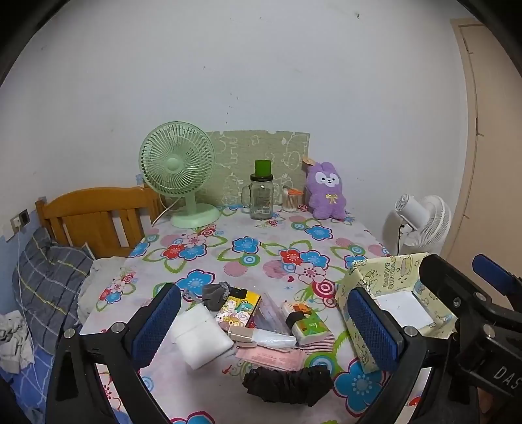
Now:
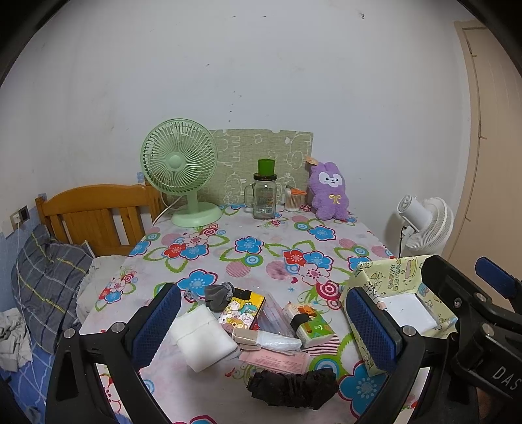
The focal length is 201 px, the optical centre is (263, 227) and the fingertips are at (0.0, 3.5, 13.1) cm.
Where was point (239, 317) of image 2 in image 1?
[235, 315]
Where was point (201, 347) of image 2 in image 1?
[199, 345]
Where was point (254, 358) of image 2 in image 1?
[250, 355]
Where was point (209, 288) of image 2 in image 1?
[206, 288]
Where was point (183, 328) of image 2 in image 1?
[181, 326]
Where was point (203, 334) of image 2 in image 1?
[201, 332]
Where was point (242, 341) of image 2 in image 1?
[238, 339]
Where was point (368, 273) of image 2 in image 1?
[362, 271]
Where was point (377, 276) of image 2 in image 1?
[372, 274]
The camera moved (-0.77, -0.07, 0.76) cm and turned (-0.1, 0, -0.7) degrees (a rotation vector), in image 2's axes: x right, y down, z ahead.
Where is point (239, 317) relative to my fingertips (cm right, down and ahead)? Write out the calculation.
Same point in image 1: (235, 315)
Lens distortion: small
Corrected for the turn = (235, 315) rotated by (0.1, 0, 0.7) degrees = (234, 314)
Parallax in x = 234 - 239 = -5 px, too small to triangulate
Depth ~ 27.6 cm
Right of the camera ~ -3.5 cm
Down from the camera ~ 13.2 cm
From the fingertips = (right, down, depth) - fingertips = (-3.5, 13.2, 27.6) - (0.0, 3.5, 13.1) = (-3.5, 9.7, 14.5) cm
Between the fingers? no
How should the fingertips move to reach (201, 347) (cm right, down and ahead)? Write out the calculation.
Same point in image 1: (199, 345)
Lens distortion: too large to triangulate
Depth ~ 22.5 cm
Right of the camera ~ -8.2 cm
Down from the camera ~ 16.0 cm
From the fingertips = (right, down, depth) - fingertips = (-8.2, 16.0, 22.5) - (0.0, 3.5, 13.1) = (-8.2, 12.5, 9.4) cm
Between the fingers? no
